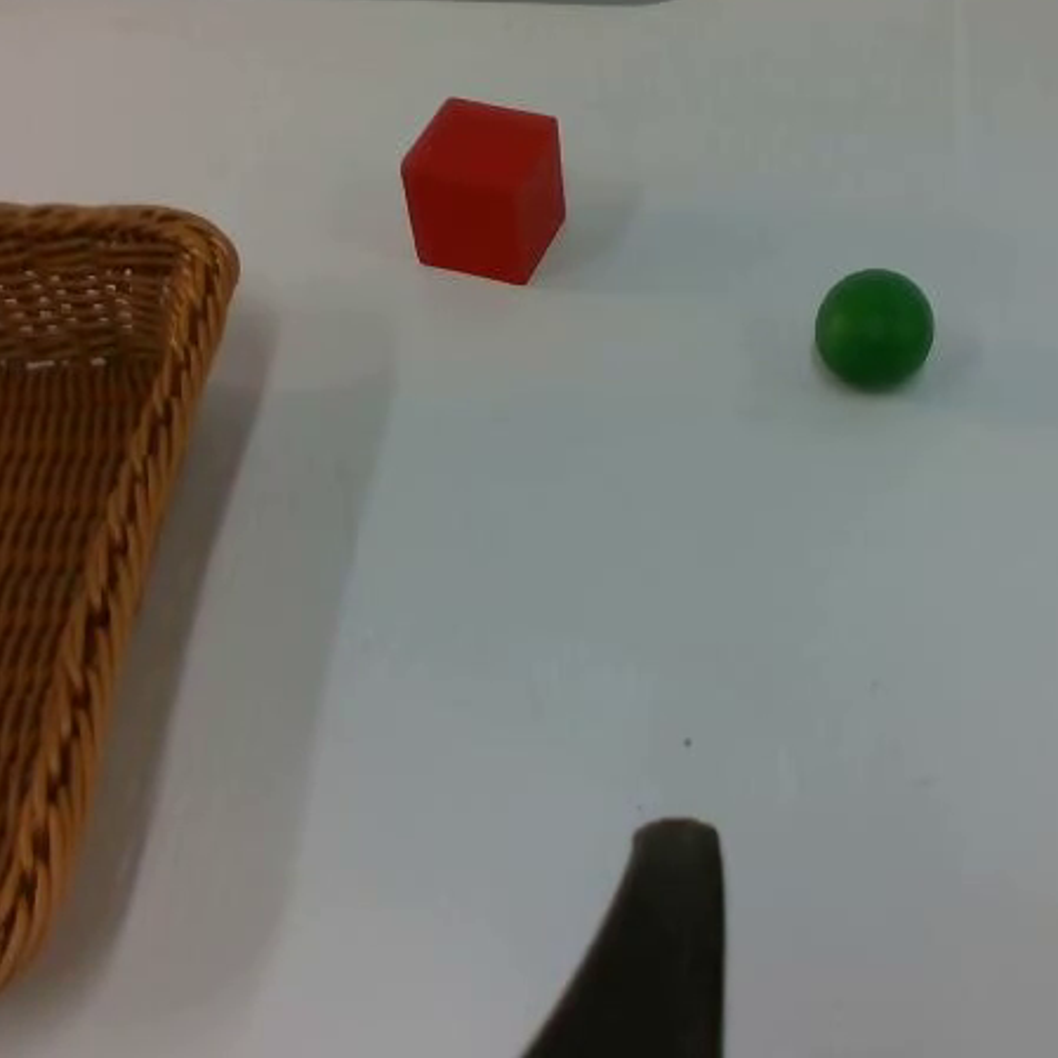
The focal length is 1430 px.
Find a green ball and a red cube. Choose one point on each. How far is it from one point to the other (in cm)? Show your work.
Green ball: pixel (877, 331), depth ≈ 51.3 cm
Red cube: pixel (481, 192), depth ≈ 54.9 cm
Difference in the image plane ≈ 15.7 cm
Depth difference = 54.9 - 51.3 = 3.6 cm
Straight-line distance = sqrt(difference in the image plane^2 + depth difference^2) = sqrt(15.7^2 + 3.6^2) = 16.1 cm
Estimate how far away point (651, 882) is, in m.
0.105
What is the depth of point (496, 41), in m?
0.699
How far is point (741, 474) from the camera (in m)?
0.511
